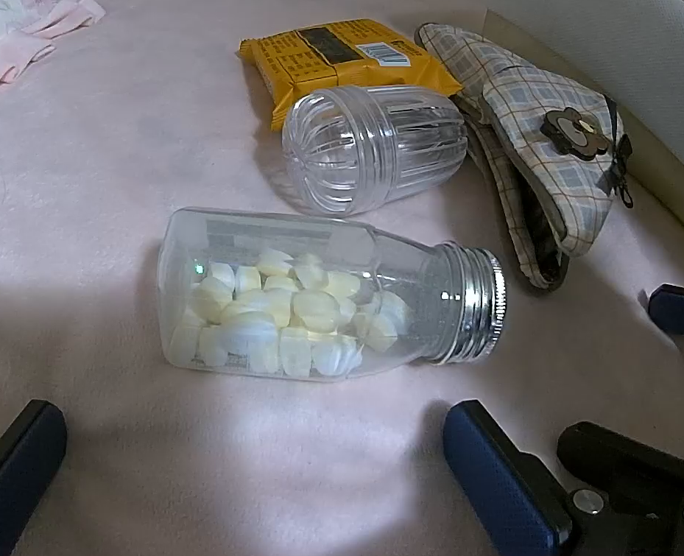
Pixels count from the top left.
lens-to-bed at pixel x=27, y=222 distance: 127 mm.
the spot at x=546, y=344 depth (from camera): 132 mm.
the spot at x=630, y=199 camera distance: 189 mm.
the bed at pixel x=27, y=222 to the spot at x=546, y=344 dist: 176 mm.
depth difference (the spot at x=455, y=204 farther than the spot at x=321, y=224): 56 mm.
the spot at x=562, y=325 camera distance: 137 mm.
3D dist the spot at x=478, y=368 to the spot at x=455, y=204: 66 mm.
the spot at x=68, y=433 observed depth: 90 mm.
